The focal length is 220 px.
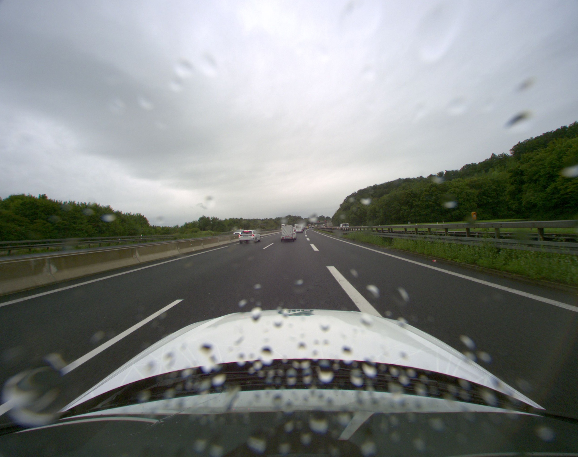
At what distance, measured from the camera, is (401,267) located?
8.00 m

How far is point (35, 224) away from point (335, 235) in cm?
6255

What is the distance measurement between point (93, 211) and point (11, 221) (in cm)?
2204

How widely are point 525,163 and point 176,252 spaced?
55948mm

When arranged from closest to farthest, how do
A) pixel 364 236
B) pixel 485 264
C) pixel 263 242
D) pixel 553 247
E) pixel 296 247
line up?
pixel 553 247 < pixel 485 264 < pixel 296 247 < pixel 364 236 < pixel 263 242

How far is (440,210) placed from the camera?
78.1 metres

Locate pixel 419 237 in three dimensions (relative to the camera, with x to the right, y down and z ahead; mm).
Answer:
(6913, 584, 11821)

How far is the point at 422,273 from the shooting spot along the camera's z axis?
6.81 m

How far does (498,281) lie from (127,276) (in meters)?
11.3

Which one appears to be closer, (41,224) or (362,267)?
(362,267)

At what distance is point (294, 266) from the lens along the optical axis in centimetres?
863

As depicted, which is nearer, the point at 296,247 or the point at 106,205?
the point at 296,247

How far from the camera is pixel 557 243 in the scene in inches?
224

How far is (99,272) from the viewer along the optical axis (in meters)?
8.12

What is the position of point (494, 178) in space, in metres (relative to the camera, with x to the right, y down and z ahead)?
(67.85, -16.11, 72.70)

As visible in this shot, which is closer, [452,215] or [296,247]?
[296,247]

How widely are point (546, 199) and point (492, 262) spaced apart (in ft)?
129

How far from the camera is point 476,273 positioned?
22.4ft

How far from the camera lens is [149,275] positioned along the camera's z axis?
24.7 feet

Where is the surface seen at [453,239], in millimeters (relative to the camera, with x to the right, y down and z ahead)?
(7119, 540, 9608)

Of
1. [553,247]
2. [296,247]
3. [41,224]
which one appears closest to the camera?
[553,247]

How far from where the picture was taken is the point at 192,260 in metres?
10.9

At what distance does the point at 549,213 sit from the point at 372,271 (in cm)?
4524
